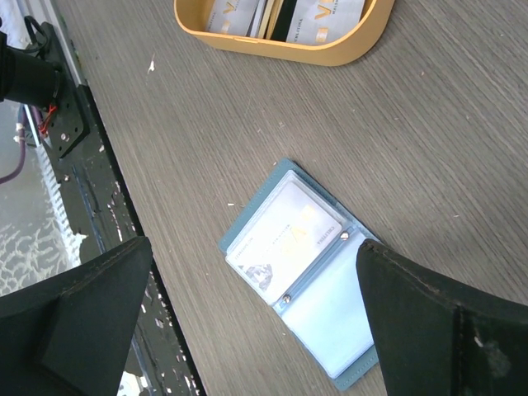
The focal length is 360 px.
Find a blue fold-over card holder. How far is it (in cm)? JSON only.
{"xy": [289, 243], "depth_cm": 28.1}
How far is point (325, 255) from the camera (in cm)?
27.1
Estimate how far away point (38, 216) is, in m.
0.498
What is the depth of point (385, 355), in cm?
11.7
